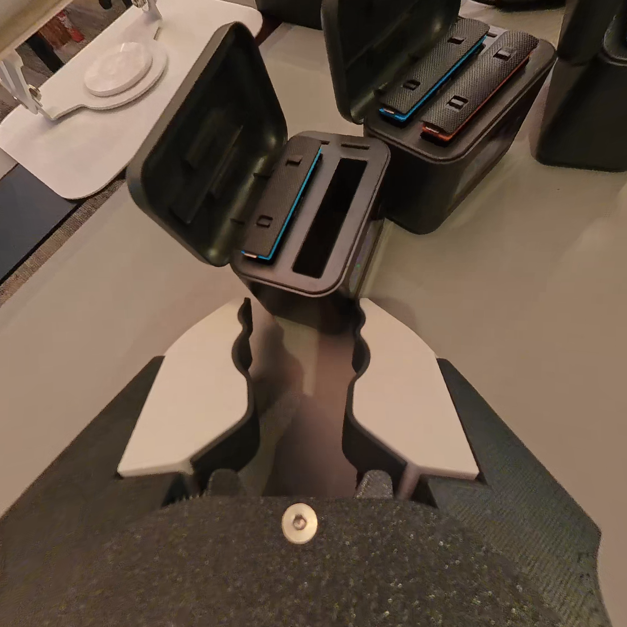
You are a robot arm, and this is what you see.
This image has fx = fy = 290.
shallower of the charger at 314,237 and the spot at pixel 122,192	charger at 314,237
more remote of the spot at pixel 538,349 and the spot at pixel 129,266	spot at pixel 129,266
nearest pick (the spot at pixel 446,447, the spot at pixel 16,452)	spot at pixel 446,447
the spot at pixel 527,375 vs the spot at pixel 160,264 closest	spot at pixel 527,375
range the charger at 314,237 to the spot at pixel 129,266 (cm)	13.8
